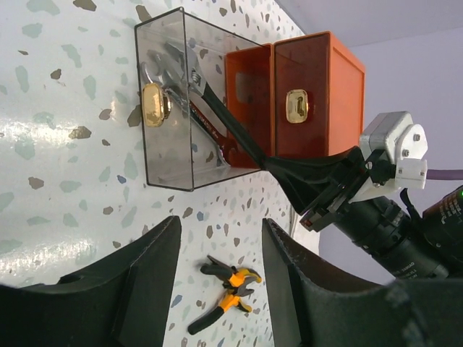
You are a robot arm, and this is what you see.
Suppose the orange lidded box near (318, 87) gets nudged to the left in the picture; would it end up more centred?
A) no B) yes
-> B)
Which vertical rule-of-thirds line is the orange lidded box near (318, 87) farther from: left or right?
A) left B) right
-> A)
